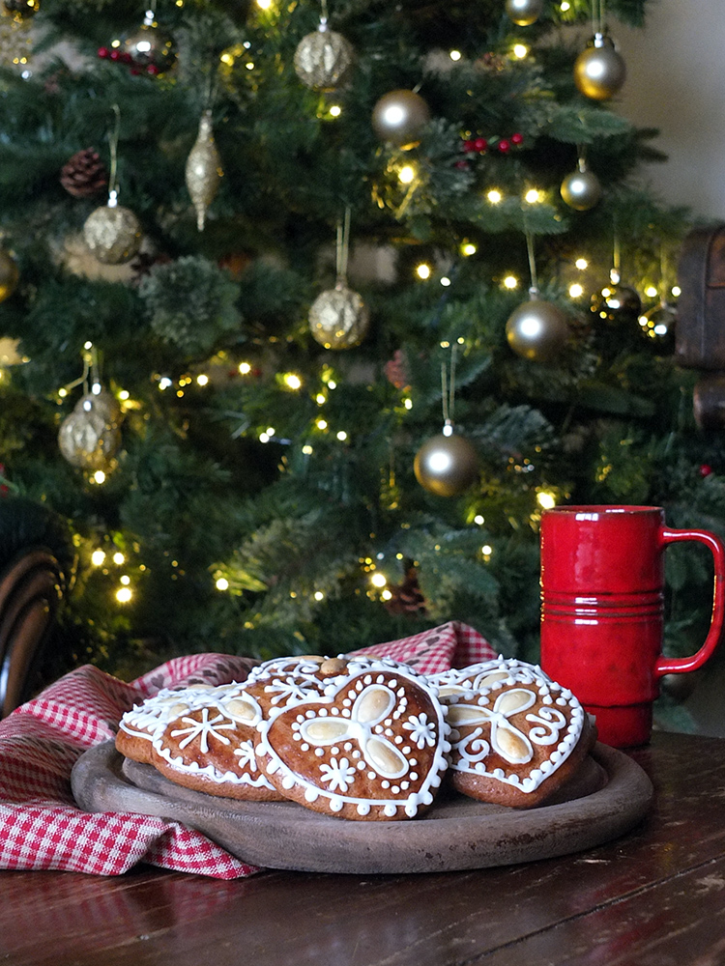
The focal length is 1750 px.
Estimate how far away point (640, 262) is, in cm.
210.6
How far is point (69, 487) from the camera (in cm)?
194.7
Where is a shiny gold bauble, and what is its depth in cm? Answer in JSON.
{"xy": [203, 170], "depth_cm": 175.4}
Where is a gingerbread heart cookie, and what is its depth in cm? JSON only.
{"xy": [361, 745], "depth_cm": 83.1}
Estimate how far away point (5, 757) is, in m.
0.900
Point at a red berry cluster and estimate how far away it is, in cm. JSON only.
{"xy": [128, 61], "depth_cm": 181.1}
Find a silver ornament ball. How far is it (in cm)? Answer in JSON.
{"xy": [537, 330], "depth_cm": 172.4}
